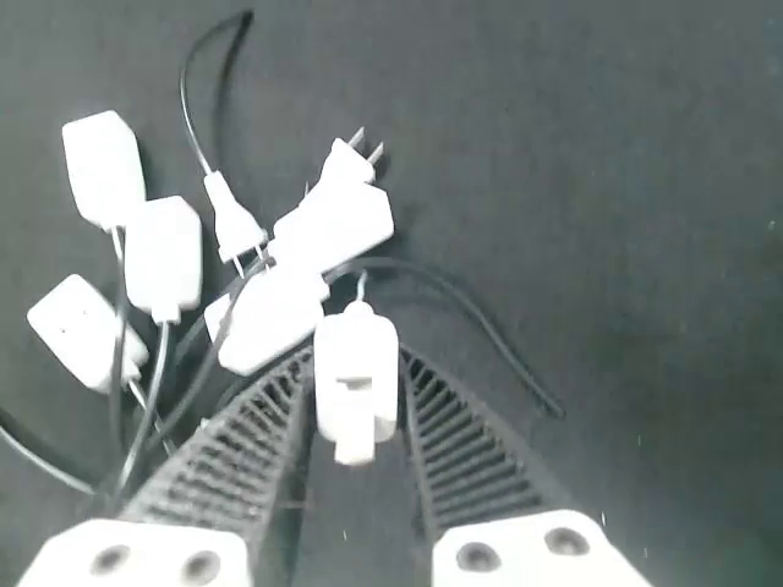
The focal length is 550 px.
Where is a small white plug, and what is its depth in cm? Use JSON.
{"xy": [355, 341], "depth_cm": 11.9}
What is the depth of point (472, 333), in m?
0.251
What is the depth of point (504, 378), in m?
0.245
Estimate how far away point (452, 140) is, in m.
0.279
